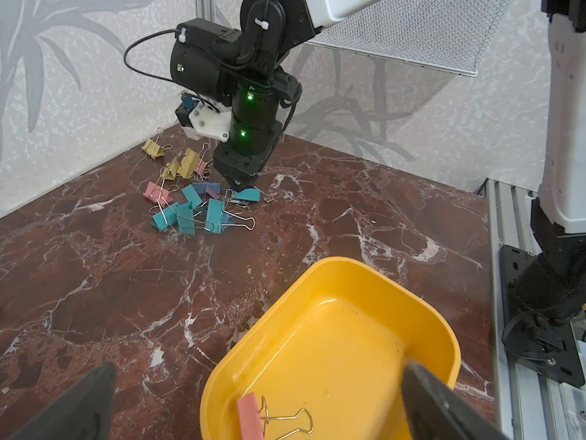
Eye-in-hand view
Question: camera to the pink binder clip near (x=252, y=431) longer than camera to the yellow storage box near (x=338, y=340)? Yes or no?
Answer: no

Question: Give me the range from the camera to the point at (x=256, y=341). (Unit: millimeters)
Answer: 286 mm, roughly.

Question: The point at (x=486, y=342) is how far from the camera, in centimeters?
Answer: Somewhere near 39.9 cm.

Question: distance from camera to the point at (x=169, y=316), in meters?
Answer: The point at (x=169, y=316) sits about 0.352 m away.

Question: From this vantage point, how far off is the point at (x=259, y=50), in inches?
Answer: The depth is 10.9 in.

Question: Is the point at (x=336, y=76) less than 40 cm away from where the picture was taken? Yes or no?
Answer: no

